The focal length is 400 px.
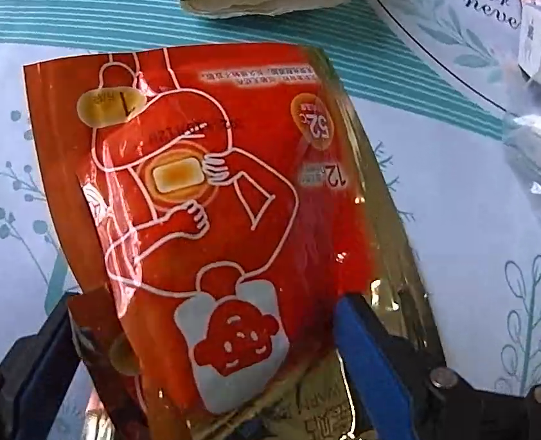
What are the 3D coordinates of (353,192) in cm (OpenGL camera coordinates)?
(2.8, 0.9, -13.2)

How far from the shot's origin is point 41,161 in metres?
0.10

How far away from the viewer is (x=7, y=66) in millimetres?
133

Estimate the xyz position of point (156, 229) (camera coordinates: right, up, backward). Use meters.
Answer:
(-0.028, -0.003, -0.094)

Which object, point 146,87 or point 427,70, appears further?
point 427,70

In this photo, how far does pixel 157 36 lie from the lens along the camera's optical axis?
0.479ft

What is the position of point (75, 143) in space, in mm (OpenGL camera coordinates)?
(-56, 22, -102)

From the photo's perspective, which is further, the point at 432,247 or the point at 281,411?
the point at 432,247

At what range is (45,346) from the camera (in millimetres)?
80

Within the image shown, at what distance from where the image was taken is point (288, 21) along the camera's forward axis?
156mm

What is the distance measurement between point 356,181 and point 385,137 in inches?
1.06

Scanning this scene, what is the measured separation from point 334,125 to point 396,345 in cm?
7.7

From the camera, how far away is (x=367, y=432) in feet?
0.37

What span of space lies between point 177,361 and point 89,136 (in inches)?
2.66

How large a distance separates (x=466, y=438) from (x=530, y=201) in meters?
0.13

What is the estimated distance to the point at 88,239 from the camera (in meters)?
0.10

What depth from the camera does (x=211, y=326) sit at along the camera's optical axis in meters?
0.09

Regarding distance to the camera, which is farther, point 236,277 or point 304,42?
point 304,42

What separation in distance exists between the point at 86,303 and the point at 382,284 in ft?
0.30

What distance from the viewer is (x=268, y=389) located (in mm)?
101

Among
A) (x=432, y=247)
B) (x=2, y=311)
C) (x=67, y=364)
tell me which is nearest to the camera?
(x=67, y=364)

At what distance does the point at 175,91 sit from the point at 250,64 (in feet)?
0.10

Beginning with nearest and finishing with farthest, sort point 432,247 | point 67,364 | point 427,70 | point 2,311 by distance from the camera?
point 67,364
point 2,311
point 432,247
point 427,70
